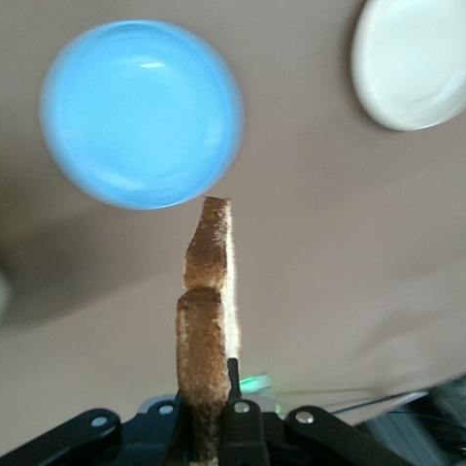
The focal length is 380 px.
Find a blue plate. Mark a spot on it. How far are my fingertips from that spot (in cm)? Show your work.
Where the fingertips would meet: at (214, 379), depth ≈ 16.4 cm
Blue plate: at (143, 116), depth ≈ 41.9 cm
Forward = object depth - fingertip depth = 41.9 - 16.4 = 25.5 cm
Right of the fingertips ≈ -9.6 cm
Down from the fingertips ≈ -19.8 cm
Distance = √(forward² + right² + down²) = √(25.5² + (-9.6)² + (-19.8)²) = 33.7 cm
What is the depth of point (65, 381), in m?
0.557
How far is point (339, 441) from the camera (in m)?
0.098
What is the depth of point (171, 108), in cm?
42.3
